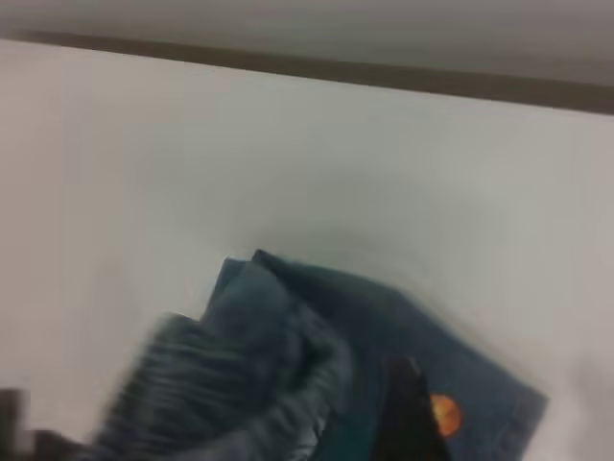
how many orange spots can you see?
just one
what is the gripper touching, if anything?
looks like dark fabric, but it's too blurry to be sure
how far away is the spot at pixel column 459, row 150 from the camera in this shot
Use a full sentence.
Seen from the camera, the spot at pixel column 459, row 150 lies at a depth of 46 cm.
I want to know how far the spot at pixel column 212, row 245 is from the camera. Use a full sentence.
The spot at pixel column 212, row 245 appears at a camera distance of 54 cm.
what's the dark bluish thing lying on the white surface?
looks like a folded cloth
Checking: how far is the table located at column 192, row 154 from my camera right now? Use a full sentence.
The camera sees the table located at column 192, row 154 at a depth of 58 cm.
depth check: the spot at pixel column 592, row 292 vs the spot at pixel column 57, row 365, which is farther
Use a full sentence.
In terms of distance to the camera, between the spot at pixel column 592, row 292 and the spot at pixel column 57, row 365 the larger belongs to the spot at pixel column 57, row 365.
